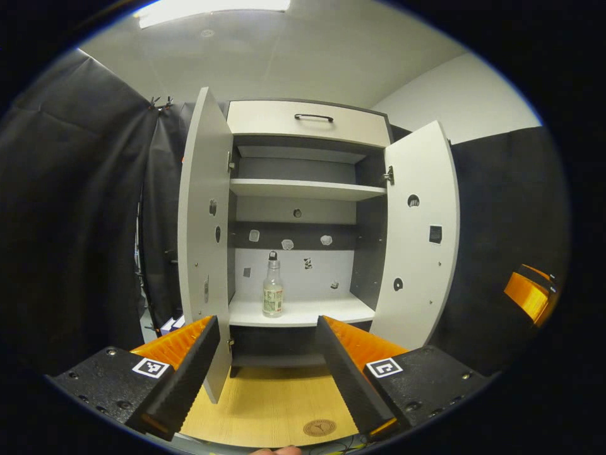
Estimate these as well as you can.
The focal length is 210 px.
Input: Quick check: how far is the surface at (428, 181) from the dark handle near (314, 118)? Write N/A for anything that's not in the picture.
Output: about 367 mm
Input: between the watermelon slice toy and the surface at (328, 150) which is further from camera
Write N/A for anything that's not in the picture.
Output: N/A
Input: Relative to the camera, is the surface at (390, 335) farther off than the surface at (341, 129)? Write 1 for yes and 0 for no.
Output: 0
